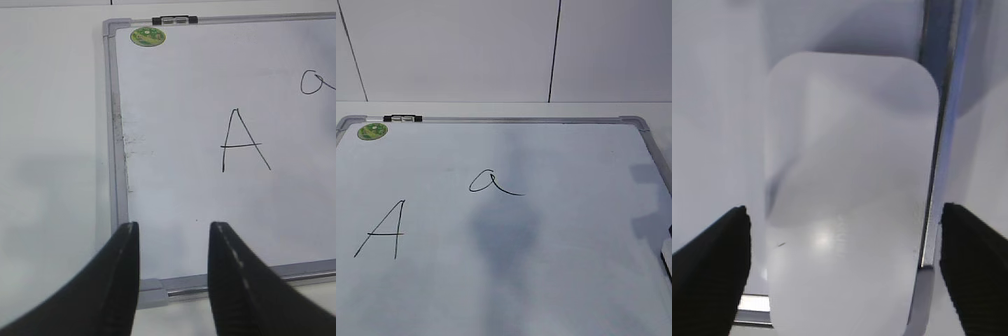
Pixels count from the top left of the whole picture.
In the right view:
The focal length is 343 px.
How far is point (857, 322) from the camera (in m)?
0.15
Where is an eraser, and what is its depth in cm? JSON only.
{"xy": [849, 189], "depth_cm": 12.9}
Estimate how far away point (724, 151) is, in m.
0.17
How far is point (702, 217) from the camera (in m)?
0.18
